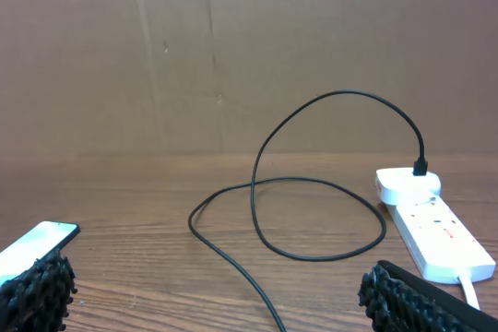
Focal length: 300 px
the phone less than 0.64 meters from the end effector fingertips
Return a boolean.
true
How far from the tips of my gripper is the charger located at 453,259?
0.308 meters
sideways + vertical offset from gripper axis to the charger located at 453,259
0.225 meters right, then 0.138 meters down
